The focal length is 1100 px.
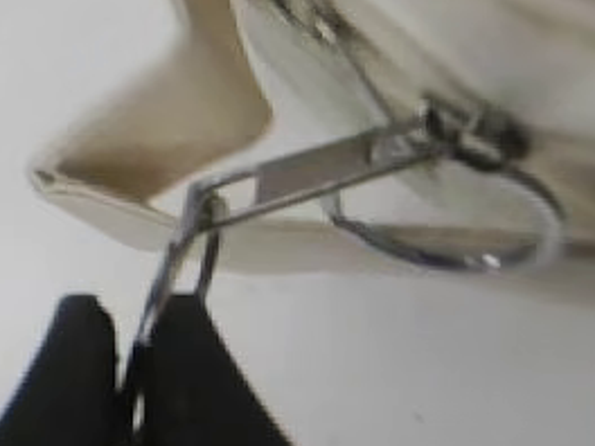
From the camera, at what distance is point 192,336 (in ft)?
0.355

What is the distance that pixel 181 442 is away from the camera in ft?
0.294

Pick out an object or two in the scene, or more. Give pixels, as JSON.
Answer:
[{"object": "strap band", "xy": [143, 154]}, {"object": "zipper", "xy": [321, 5]}]

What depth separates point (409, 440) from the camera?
8.60 inches

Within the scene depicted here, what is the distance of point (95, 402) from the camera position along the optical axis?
0.312 ft

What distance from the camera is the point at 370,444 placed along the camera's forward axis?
220 millimetres

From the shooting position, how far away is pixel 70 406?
0.094m

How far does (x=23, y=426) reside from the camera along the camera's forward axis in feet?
0.296
